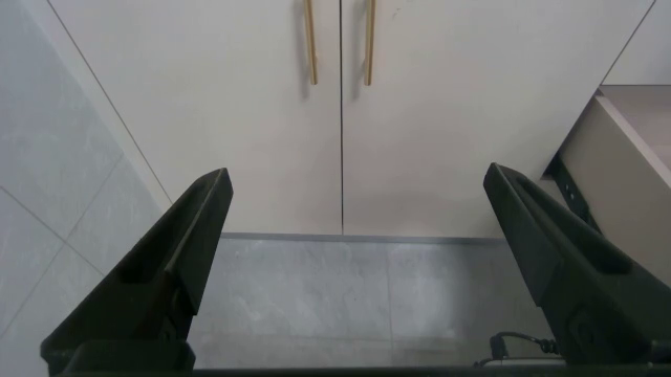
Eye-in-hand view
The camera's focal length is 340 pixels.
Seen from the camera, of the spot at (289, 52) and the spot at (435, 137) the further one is the spot at (435, 137).
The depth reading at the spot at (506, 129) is 59 cm.
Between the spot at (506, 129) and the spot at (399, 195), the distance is 24 cm.
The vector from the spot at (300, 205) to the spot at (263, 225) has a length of 12 cm.
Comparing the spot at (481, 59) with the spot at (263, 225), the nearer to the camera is the spot at (481, 59).
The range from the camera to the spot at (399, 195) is 73 cm.
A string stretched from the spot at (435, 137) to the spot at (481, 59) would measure 15 cm.
